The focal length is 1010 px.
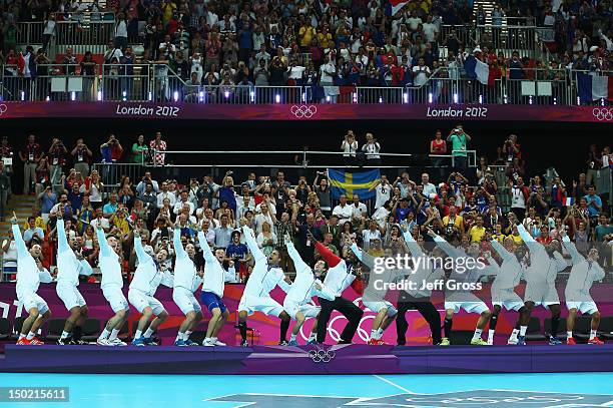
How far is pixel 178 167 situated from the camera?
86.7ft

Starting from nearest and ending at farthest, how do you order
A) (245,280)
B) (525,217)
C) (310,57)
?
(245,280), (525,217), (310,57)

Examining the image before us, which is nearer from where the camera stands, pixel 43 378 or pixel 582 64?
pixel 43 378

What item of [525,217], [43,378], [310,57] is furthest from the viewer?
[310,57]

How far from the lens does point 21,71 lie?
28859 millimetres

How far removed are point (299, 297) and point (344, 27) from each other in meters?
13.9

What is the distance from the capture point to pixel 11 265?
21.2 meters

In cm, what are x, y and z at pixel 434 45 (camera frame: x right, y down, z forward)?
(382, -474, 3009)

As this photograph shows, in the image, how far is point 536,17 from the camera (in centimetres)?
3269

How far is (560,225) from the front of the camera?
76.3 ft

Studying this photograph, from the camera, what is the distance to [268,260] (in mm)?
20109

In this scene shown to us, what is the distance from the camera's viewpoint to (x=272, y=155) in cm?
3098

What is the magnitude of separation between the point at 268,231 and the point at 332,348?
4938 mm

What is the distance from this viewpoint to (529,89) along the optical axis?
94.0 feet

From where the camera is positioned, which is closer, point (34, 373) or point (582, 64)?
point (34, 373)

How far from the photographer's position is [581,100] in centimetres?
2900

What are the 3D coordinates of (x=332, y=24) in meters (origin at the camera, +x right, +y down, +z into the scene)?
(0.79, -5.55, 31.14)

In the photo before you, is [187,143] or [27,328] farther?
[187,143]

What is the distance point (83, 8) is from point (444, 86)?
11540 mm

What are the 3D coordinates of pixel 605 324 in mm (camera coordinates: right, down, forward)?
(5798, 2331, 19500)

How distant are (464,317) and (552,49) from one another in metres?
14.8

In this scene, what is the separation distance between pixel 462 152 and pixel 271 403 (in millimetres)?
14392

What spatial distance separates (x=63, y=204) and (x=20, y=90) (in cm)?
659
